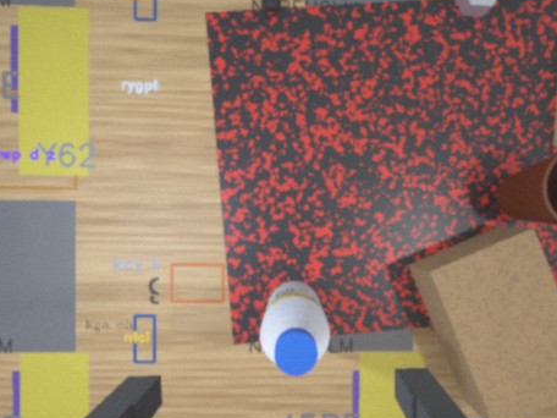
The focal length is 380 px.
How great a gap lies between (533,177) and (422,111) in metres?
0.133

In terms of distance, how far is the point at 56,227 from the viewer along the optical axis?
41.8cm

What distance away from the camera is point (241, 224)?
0.411 metres

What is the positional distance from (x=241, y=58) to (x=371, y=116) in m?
0.153

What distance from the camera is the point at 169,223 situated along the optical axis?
0.414 metres

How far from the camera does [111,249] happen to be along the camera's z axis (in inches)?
16.33

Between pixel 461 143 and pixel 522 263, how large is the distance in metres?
0.144

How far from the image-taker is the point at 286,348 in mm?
251

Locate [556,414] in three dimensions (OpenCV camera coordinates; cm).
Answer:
(31.2, 23.1, 38.9)

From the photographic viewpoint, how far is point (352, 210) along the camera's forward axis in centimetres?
40.7

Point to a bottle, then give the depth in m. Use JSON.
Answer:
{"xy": [294, 320], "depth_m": 0.276}

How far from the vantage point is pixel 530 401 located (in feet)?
1.075

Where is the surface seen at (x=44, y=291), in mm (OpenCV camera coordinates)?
(-247, 89, 415)

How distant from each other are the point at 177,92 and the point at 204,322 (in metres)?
0.247

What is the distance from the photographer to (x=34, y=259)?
41.7 cm

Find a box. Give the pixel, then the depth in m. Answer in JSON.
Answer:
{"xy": [502, 324], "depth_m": 0.332}
